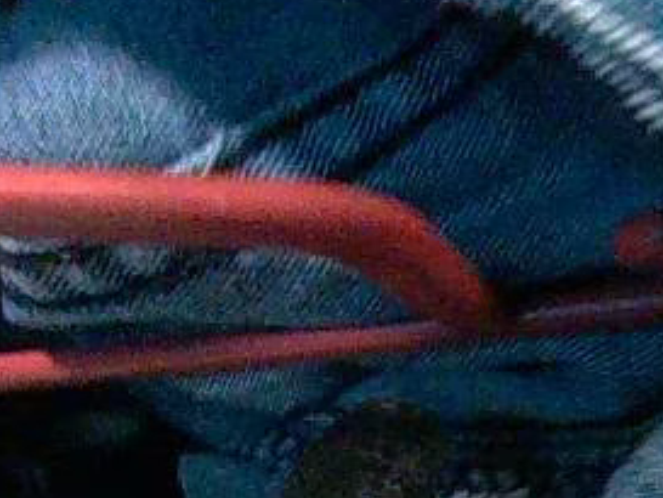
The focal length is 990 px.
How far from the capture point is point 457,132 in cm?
8.0

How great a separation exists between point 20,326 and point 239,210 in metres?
0.055

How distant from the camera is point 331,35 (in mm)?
81

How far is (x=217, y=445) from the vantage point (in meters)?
0.158

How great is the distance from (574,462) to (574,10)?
0.186 feet

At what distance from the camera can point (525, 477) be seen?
10.6cm

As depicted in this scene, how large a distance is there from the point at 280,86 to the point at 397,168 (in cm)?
1.2

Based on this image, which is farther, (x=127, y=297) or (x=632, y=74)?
(x=127, y=297)

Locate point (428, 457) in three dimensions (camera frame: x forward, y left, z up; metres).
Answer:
(0.087, -0.009, -0.019)

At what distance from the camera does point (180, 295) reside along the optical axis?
0.307 ft

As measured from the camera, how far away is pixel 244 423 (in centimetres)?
14.7

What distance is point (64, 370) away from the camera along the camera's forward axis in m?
0.104

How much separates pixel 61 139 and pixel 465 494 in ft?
0.188

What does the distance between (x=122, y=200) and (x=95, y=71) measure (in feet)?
0.075

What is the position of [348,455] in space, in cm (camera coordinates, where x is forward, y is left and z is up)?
(8.6, -0.1, -1.8)

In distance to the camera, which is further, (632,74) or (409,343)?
(409,343)

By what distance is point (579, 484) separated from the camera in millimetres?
101

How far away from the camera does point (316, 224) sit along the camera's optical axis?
0.244 feet

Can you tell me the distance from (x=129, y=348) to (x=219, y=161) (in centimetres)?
2.7

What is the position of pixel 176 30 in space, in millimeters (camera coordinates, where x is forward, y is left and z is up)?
(86, 12, 18)
